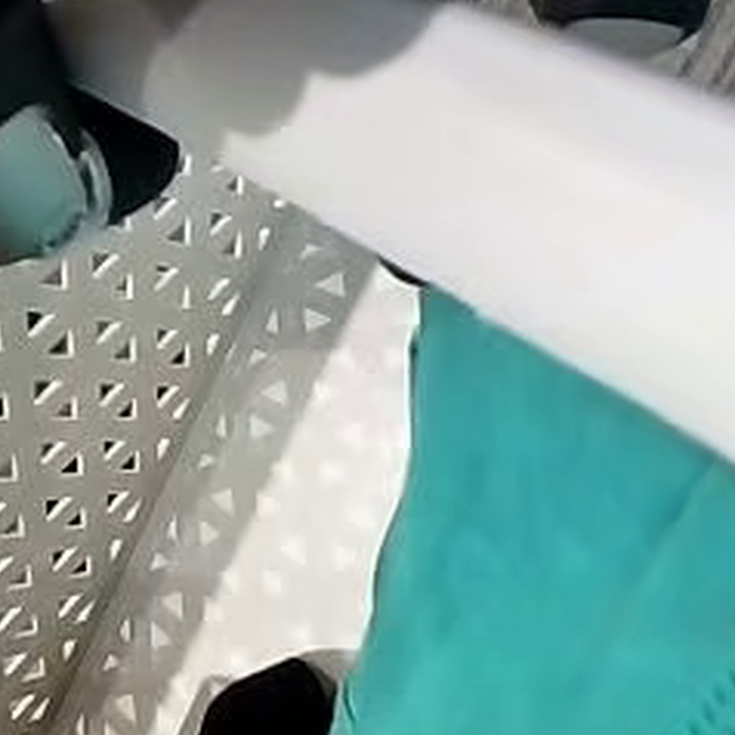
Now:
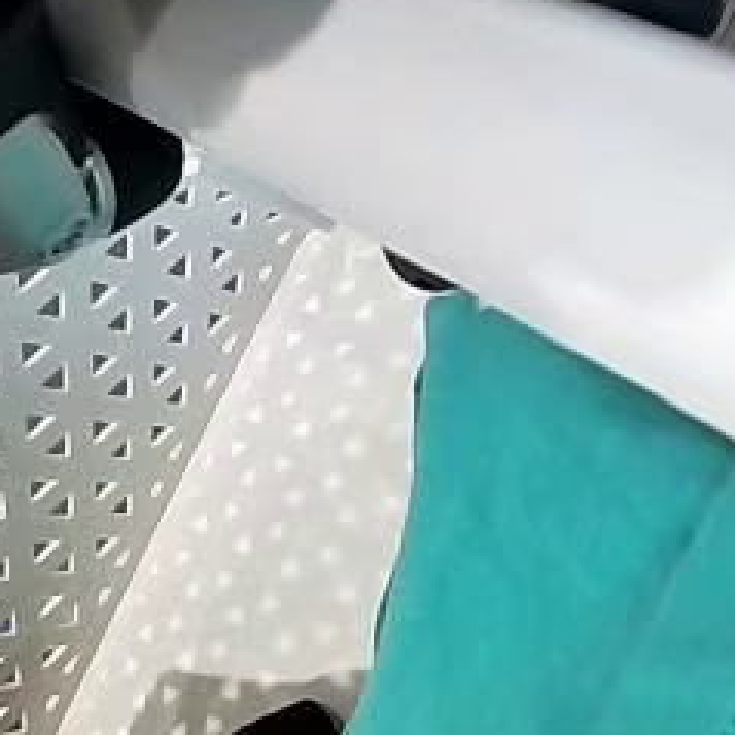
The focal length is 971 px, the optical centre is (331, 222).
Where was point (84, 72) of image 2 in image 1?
on the gripper
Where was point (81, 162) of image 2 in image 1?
on the gripper
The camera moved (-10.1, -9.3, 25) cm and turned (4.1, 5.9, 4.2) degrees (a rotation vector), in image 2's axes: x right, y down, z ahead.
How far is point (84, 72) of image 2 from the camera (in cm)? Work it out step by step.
Same point in image 1: it moves with the camera, so can't triangulate
Estimated depth ≈ 8.5 cm
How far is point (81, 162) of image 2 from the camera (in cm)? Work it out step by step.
Same point in image 1: it moves with the camera, so can't triangulate
Estimated depth ≈ 8.7 cm
